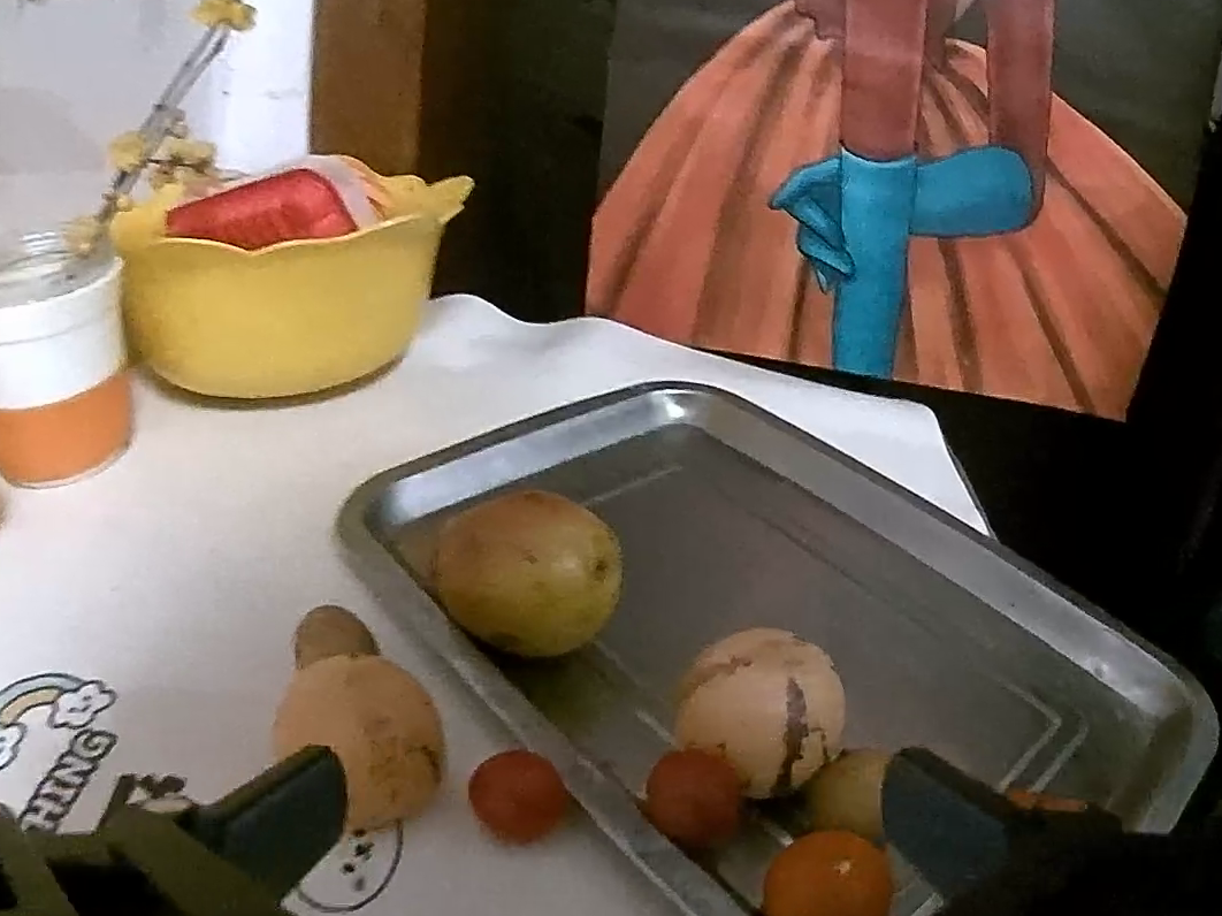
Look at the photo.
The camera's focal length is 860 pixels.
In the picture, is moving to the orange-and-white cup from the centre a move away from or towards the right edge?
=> Away from
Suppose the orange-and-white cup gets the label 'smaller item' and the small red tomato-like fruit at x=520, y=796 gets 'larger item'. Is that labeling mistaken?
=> Yes
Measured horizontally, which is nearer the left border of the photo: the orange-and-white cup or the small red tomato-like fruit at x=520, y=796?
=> The orange-and-white cup
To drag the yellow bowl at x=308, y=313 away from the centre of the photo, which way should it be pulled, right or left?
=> Left
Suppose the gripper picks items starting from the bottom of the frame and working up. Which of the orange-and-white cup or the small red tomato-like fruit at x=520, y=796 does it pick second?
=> The orange-and-white cup
